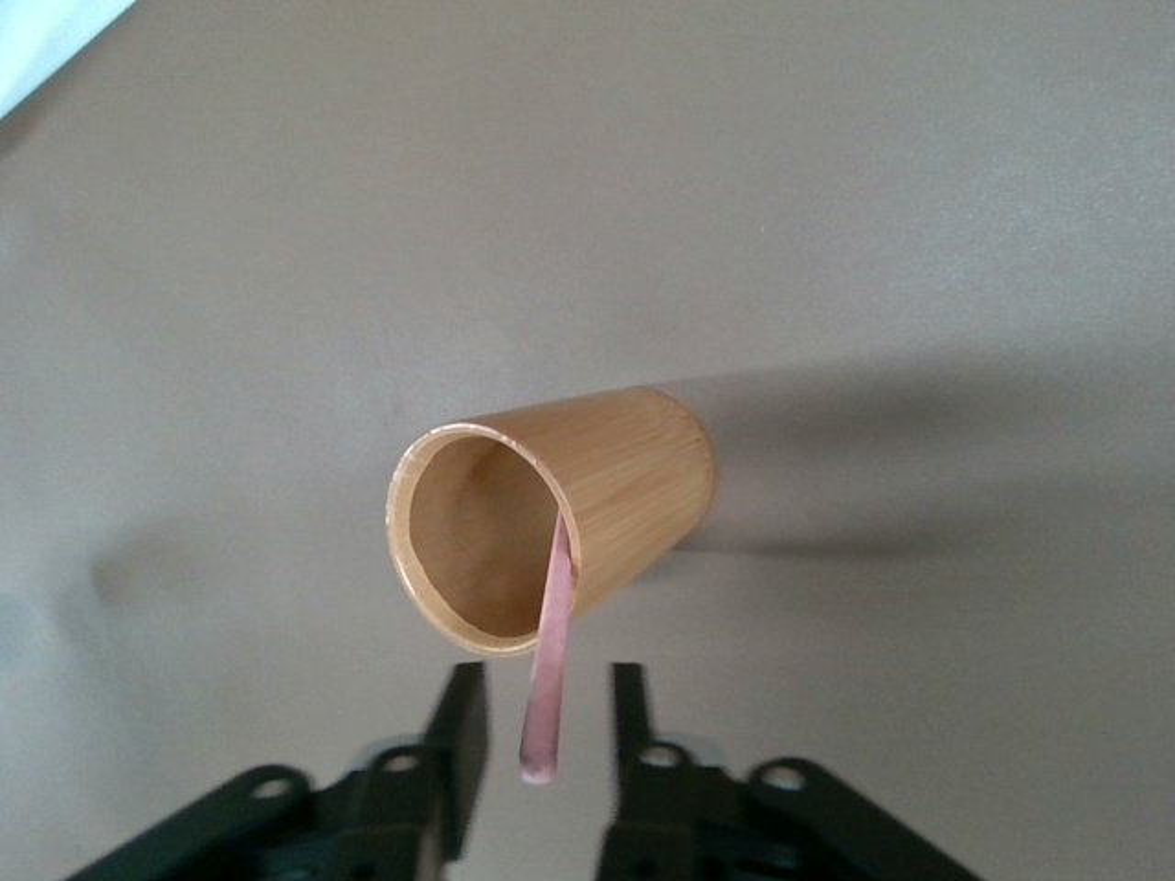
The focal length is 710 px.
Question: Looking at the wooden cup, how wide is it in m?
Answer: 0.075 m

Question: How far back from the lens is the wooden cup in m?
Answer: 0.262 m

